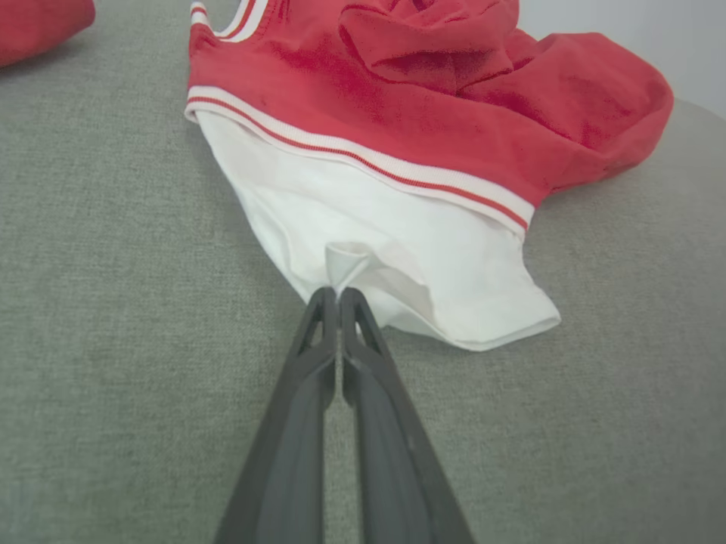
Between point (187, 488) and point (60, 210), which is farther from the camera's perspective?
point (60, 210)

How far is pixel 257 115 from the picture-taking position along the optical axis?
0.557 feet

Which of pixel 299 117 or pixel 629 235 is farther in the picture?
pixel 629 235

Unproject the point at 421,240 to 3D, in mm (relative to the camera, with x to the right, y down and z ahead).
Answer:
(26, -14, 167)

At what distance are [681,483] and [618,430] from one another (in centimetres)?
3.4

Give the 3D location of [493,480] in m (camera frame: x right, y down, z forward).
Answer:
(0.046, 0.074, 0.129)

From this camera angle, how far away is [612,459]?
0.15 metres

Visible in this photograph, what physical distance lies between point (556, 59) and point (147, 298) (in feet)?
0.83

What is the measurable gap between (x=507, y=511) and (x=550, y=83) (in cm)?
22.6

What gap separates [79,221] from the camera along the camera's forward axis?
12.4 cm

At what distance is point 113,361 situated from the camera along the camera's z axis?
10.6 centimetres

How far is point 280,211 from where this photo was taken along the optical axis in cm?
14.3

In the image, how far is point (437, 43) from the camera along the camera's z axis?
18.1 centimetres

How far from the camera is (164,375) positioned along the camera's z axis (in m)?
0.11

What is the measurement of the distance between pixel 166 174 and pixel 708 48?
3.233 ft

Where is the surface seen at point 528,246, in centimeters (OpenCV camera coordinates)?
(8.6, -1.3, 19.8)

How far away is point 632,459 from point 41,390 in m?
0.22

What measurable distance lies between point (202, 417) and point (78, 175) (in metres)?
0.11

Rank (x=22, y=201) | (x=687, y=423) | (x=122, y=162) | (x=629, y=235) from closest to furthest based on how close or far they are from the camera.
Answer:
(x=22, y=201)
(x=122, y=162)
(x=687, y=423)
(x=629, y=235)

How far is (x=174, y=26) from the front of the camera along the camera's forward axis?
8.67 inches

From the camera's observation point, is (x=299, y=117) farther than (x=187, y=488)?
Yes

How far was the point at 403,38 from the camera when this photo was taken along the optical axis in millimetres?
178

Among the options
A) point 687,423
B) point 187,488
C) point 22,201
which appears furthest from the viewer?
point 687,423
